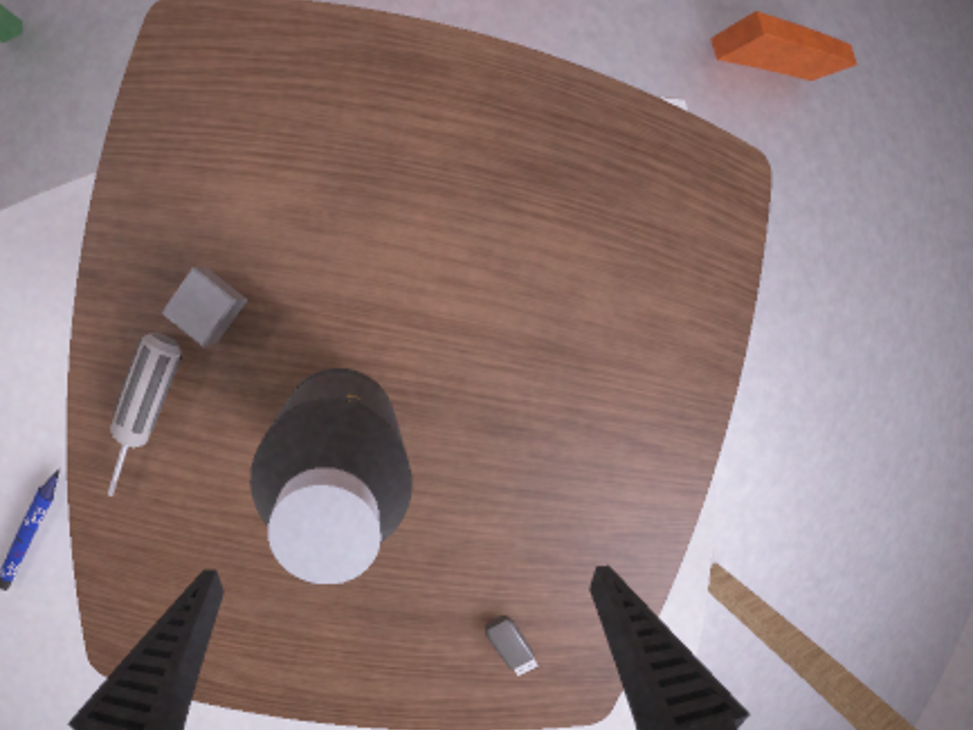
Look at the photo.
To line the gripper up with the plug located at (511,645), it needs to move 6.1 cm to the right.
The distance from the fingertips to the bottle located at (329,461) is 4.3 cm.
The TCP must translate sideways to align with the block located at (203,306), by 8.6 cm to the left.
To be level with the plug located at (511,645), the gripper must still advance 9.1 cm.
The side offset from the fingertips to the spot at pixel (646,234) works out to 12.9 cm to the right.
Distance from the fingertips to the screwdriver located at (142,394): 16.0 cm.
Lining my fingers up with the pen located at (28,531) takes a sideways move of 22.2 cm to the left.
The up/down move of the end effector in its own frame that lines it up with the block located at (203,306) is 4.3 cm up.
